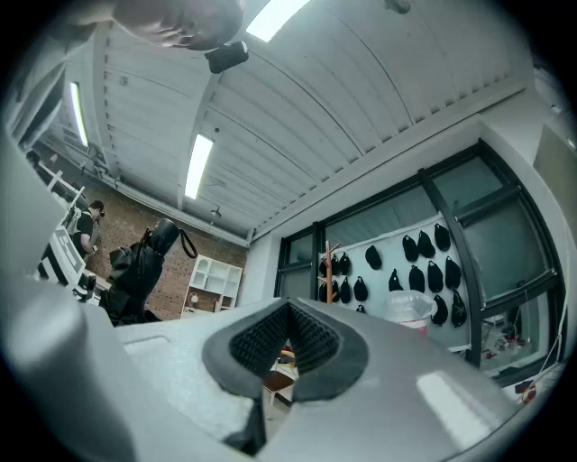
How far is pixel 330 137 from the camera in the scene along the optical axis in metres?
1.351

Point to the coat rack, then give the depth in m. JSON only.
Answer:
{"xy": [328, 268], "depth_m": 0.887}

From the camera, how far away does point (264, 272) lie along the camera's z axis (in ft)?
8.114

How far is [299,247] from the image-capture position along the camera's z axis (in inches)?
104.06

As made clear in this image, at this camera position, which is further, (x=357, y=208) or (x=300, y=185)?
(x=300, y=185)

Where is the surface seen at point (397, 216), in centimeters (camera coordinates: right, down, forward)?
(130.6, -17.5, 137.0)

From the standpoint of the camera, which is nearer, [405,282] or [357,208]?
[405,282]

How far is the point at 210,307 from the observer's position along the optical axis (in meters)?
2.451

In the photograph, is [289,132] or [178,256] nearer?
[289,132]

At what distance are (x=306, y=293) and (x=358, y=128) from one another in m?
2.218

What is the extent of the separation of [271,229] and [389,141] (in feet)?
8.025

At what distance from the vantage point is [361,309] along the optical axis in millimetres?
1206

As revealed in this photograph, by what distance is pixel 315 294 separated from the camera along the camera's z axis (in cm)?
169.2

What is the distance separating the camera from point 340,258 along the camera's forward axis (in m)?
1.736

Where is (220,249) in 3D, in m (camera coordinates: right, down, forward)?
(-1.619, 0.453, 3.116)

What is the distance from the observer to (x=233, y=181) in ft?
6.834

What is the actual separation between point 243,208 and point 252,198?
436 millimetres

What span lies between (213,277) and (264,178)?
2227 millimetres
